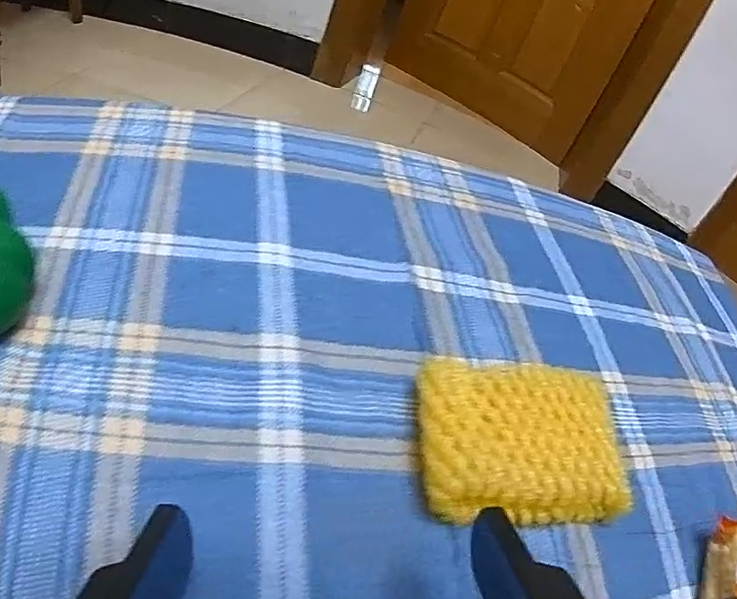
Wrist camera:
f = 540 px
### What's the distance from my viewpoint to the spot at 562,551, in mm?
approximately 159 mm

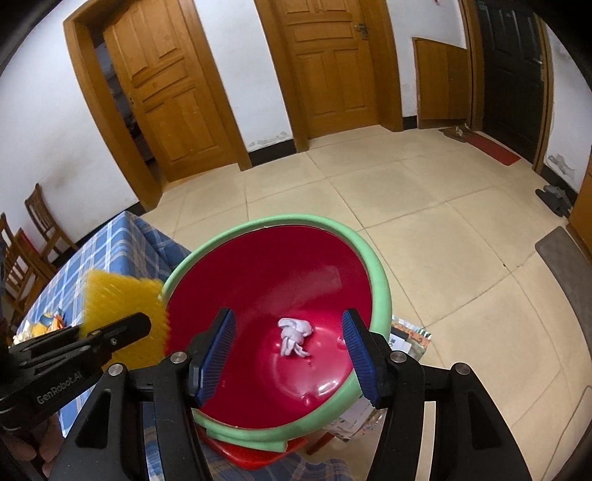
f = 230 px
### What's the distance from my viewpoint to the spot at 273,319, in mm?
approximately 406 mm

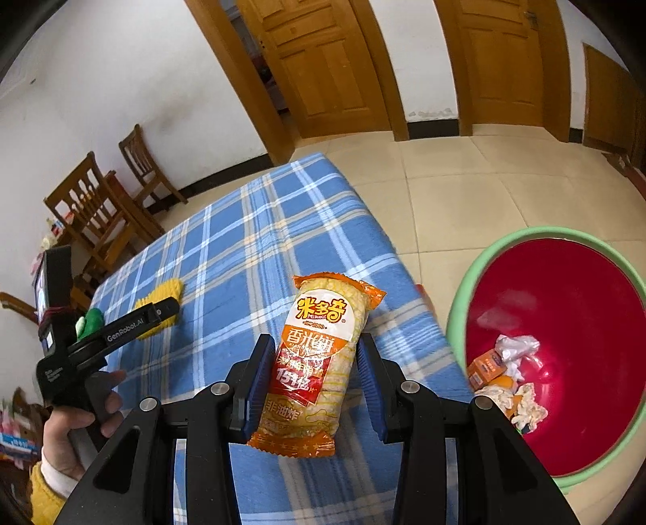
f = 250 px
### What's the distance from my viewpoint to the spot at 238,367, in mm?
approximately 89 mm

